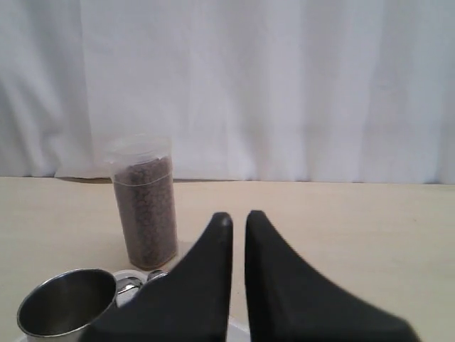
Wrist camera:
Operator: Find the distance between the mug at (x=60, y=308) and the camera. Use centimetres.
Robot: 34.8 centimetres from the camera.
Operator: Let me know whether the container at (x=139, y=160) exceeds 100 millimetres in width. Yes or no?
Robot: no
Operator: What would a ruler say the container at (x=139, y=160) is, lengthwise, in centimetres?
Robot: It measures roughly 18.6 centimetres.
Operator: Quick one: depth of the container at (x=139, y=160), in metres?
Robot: Depth: 0.428 metres.
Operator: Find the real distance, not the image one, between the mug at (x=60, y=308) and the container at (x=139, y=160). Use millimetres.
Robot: Looks like 174 millimetres.
